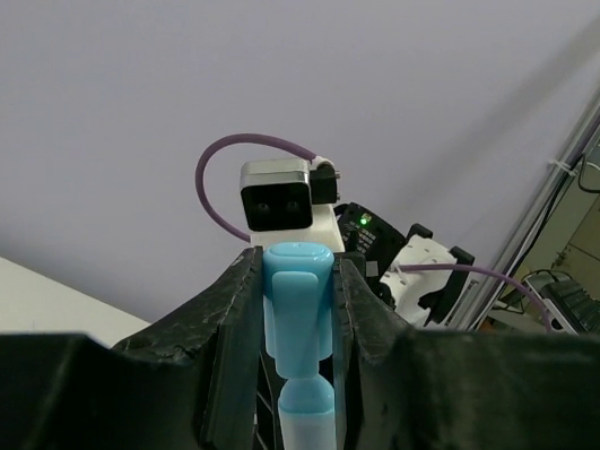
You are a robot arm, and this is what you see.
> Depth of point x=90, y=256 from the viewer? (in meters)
approximately 0.800 m
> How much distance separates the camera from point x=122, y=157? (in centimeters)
approximately 75.3 cm
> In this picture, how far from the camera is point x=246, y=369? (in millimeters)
approximately 108 mm
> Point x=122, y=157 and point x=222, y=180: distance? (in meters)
approximately 0.171 m
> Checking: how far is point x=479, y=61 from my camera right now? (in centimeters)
approximately 68.0 cm
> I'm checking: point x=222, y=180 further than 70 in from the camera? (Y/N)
N
